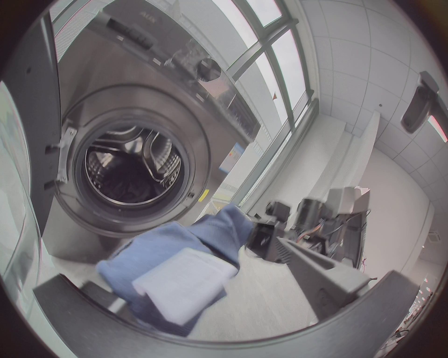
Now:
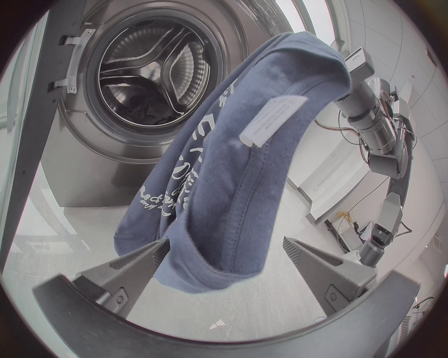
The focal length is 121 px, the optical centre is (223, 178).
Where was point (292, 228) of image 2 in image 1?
[272, 279]
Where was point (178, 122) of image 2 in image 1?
[154, 203]
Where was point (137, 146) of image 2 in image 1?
[118, 225]
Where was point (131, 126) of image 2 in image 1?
[114, 205]
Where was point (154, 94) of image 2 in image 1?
[134, 172]
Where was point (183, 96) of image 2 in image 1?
[161, 167]
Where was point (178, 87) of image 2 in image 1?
[158, 157]
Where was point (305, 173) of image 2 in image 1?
hidden
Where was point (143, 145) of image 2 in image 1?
[123, 224]
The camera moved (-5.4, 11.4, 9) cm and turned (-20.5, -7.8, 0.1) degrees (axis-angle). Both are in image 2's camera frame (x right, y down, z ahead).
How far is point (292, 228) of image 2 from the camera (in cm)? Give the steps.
In image 1: (272, 279)
Lens distortion: too large to triangulate
Estimated depth ≈ 102.1 cm
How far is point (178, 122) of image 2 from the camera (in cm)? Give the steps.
In image 1: (154, 203)
Lens distortion: too large to triangulate
Estimated depth ≈ 34.3 cm
